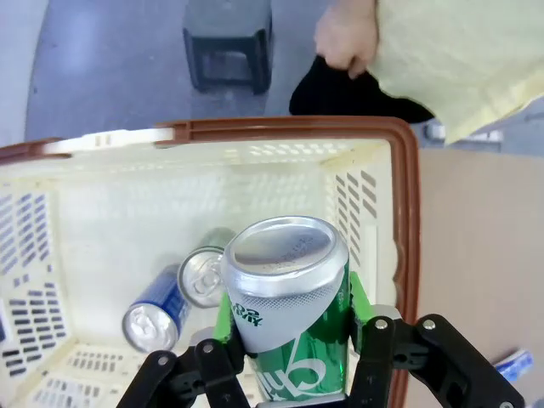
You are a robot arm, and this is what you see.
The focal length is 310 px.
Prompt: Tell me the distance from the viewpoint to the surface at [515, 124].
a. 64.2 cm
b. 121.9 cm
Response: b.

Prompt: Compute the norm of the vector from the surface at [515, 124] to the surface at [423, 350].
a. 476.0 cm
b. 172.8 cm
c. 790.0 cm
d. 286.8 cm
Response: b.

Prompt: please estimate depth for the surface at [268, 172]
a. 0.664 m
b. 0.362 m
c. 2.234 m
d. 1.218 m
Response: b.

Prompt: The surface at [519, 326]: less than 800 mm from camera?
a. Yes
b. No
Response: a.

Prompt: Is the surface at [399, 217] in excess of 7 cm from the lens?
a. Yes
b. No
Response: a.

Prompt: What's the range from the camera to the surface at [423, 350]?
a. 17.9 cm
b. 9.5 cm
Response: b.

